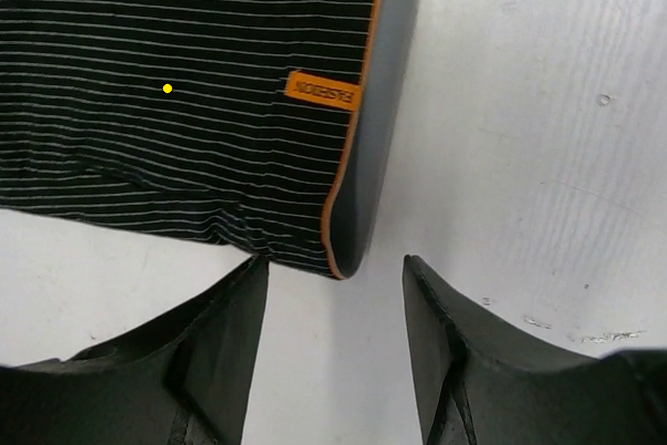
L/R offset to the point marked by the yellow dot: Left: 77mm
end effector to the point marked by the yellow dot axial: 79mm
